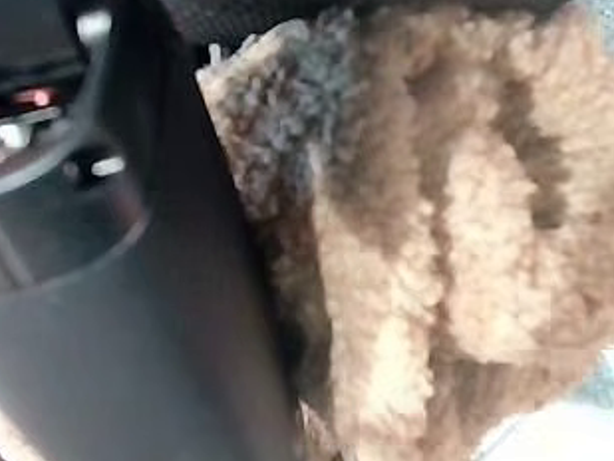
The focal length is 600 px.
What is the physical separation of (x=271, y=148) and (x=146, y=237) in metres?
0.03

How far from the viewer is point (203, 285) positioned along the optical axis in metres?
0.07

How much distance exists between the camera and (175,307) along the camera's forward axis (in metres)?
0.07

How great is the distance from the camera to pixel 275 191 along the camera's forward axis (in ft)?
0.26

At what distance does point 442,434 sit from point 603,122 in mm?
45

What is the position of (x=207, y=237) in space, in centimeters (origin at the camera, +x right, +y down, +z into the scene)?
(-1.1, 0.1, 6.6)

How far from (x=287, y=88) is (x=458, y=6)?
0.02m

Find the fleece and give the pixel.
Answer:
[495, 231]

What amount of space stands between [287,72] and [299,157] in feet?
0.04

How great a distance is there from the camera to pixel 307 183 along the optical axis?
7.5cm

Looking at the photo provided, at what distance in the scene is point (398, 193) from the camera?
2.81 inches

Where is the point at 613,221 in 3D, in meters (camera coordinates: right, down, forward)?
(0.038, -0.001, 0.075)

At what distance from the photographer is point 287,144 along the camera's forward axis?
7.7 centimetres

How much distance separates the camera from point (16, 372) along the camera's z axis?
0.219 feet

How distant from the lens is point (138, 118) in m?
0.06
